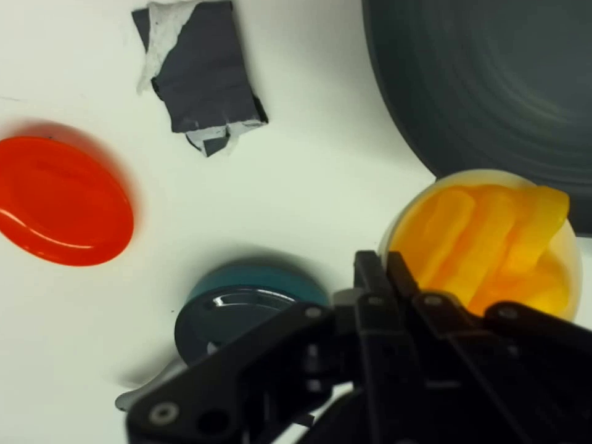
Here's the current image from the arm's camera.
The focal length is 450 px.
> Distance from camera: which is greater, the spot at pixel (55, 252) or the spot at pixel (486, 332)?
the spot at pixel (55, 252)
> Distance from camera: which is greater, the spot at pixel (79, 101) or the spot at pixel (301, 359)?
the spot at pixel (79, 101)
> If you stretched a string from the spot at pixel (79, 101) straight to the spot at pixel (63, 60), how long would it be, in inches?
~0.9 inches
